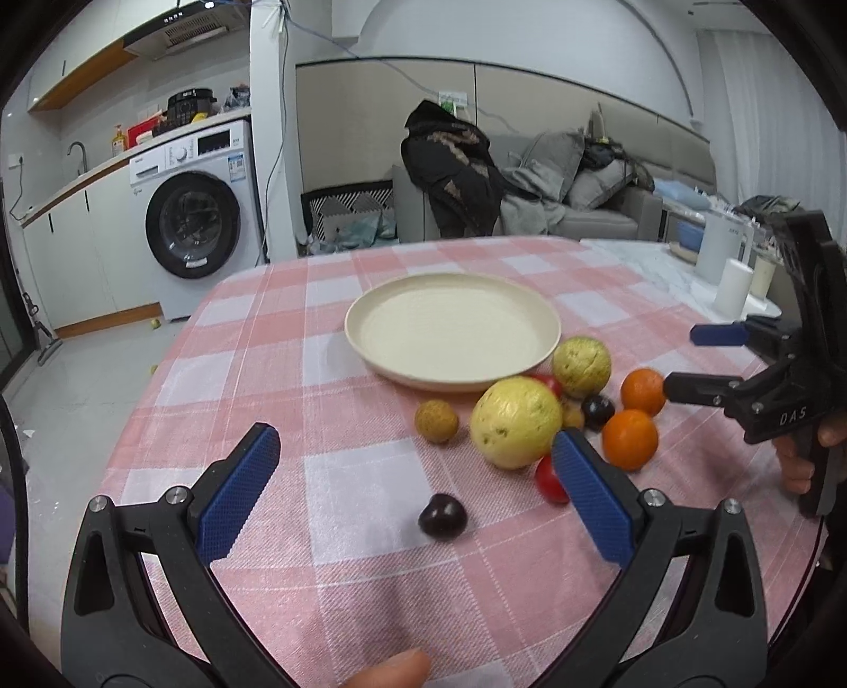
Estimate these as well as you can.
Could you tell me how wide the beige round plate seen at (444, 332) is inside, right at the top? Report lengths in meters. 0.19 m.
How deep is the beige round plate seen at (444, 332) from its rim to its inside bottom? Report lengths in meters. 0.02 m.
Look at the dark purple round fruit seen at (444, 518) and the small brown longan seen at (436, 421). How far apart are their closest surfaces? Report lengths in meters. 0.05 m.
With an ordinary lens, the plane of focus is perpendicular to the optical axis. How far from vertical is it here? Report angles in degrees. 34°.
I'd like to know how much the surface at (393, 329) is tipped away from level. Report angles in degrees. 4°.
